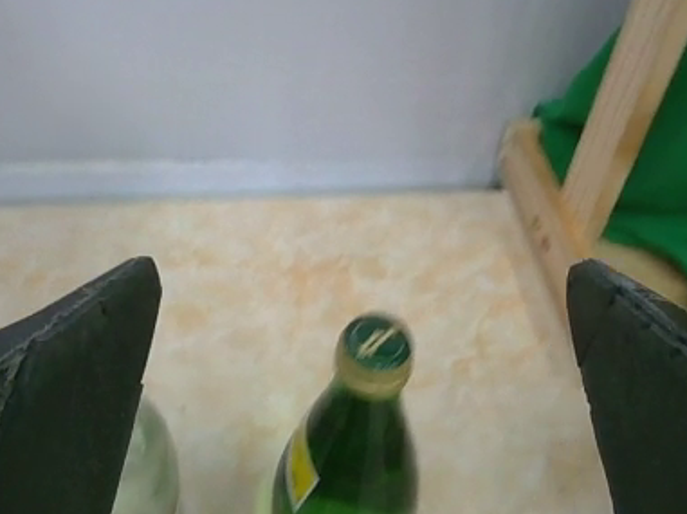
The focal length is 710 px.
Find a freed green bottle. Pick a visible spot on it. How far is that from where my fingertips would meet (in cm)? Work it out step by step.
Where the fingertips would meet: at (363, 277), depth ≈ 14.9 cm
Freed green bottle: at (347, 482), depth ≈ 27.9 cm
Ahead = object depth - fingertip depth = 27.9 - 14.9 = 13.0 cm
Right of the fingertips ≈ -0.6 cm
Down from the fingertips ≈ 9.8 cm
Total distance = sqrt(ahead^2 + right^2 + down^2) = sqrt(13.0^2 + (-0.6)^2 + 9.8^2) = 16.3 cm
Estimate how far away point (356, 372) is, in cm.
24.6
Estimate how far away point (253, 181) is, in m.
0.597
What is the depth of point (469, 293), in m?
0.521
